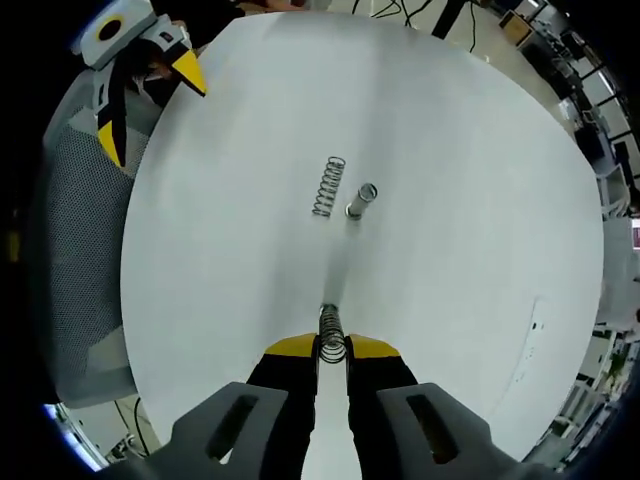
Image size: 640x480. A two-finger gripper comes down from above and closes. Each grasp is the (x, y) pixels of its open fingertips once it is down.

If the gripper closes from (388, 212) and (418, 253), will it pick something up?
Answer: No

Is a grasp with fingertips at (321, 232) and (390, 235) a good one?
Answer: No

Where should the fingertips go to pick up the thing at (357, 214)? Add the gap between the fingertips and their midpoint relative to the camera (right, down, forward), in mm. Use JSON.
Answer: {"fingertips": [[341, 190], [377, 217]], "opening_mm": 34, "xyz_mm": [23, -30, 154]}

